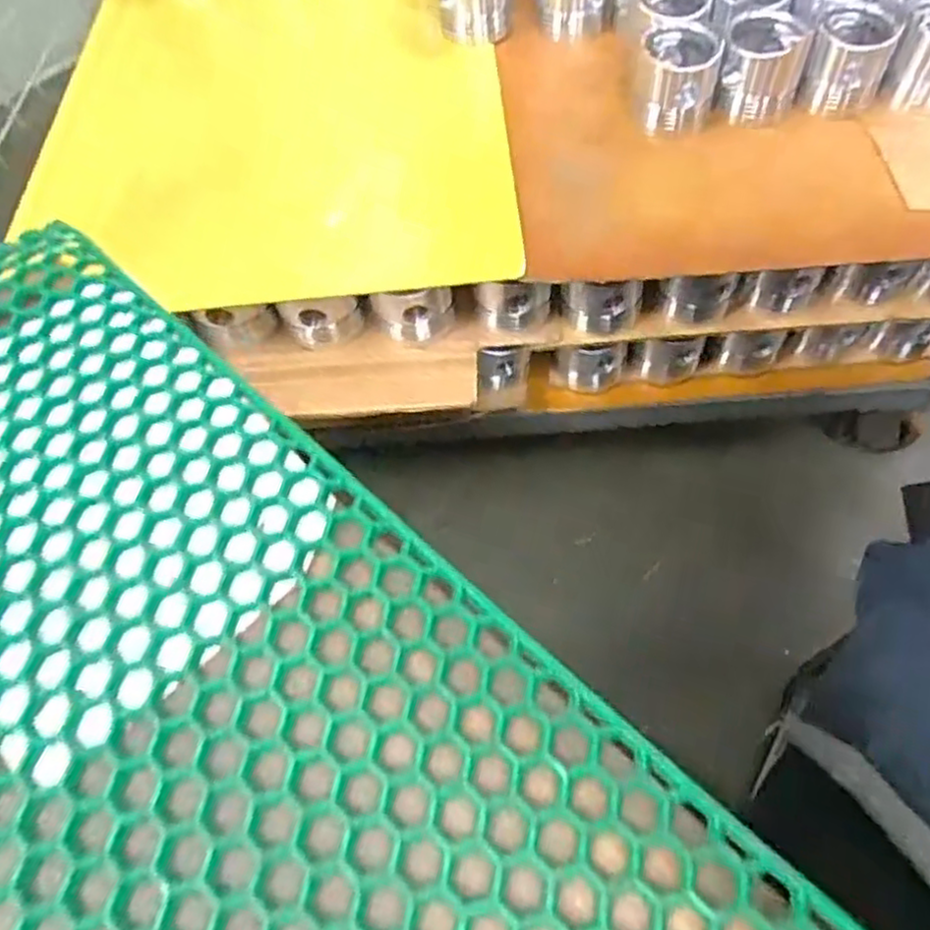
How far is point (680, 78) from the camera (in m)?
0.702
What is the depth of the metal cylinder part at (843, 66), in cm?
75.3
